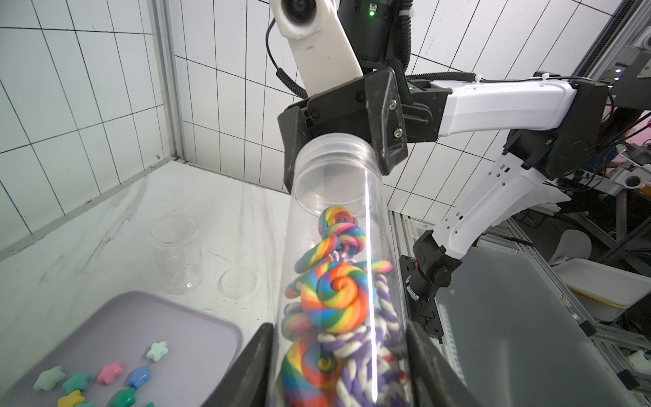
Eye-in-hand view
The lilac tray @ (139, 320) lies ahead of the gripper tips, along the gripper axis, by 7 in.
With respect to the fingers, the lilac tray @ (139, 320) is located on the left.
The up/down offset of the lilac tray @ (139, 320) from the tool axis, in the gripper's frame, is 9 in down.
